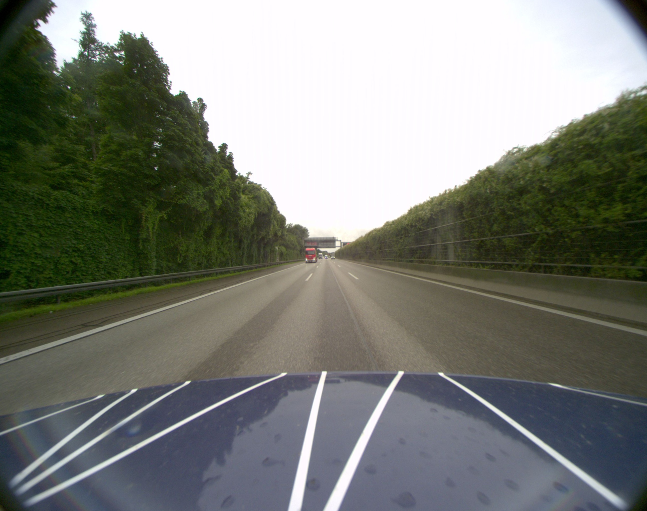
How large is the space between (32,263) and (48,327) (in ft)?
16.1

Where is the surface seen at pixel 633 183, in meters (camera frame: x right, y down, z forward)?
(6.66, -1.60, 4.91)

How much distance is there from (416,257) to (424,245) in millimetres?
1046

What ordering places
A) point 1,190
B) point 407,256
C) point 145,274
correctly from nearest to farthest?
1. point 1,190
2. point 145,274
3. point 407,256

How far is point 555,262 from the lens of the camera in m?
6.36

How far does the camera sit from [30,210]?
29.1 ft

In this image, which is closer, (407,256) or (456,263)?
(456,263)

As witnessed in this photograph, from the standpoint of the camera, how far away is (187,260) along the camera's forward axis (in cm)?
1753

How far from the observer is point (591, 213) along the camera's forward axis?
18.9ft

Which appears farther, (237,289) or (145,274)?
(145,274)

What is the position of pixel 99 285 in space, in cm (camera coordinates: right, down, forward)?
(-1126, 135, 1136)

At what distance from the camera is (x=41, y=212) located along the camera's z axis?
9152 mm

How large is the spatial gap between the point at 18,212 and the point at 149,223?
190 inches

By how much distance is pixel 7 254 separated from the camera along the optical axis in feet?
26.4

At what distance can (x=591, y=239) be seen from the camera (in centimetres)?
576

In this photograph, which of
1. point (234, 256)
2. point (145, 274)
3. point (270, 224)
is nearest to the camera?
point (145, 274)

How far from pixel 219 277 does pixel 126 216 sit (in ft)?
29.1

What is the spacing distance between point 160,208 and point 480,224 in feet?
63.1

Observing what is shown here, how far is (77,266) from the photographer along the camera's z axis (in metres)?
10.3

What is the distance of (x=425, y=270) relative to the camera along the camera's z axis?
13945mm

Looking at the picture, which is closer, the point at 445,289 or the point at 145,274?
the point at 445,289

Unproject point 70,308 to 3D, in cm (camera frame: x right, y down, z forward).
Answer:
(-917, 181, 818)

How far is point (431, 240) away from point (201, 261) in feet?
61.0
